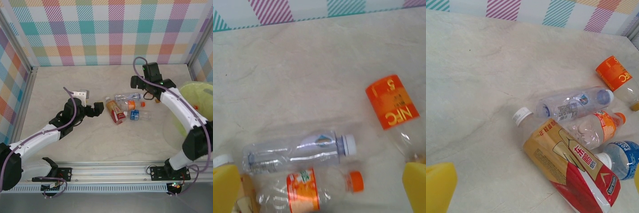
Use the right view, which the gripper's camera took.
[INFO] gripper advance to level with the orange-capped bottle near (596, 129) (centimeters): 18.3
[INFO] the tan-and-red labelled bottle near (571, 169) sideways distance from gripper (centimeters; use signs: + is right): 3.5
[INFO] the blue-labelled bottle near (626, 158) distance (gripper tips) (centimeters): 23.3
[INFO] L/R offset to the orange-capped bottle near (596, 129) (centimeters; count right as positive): 8.8
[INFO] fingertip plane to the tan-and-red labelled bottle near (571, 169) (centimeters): 10.2
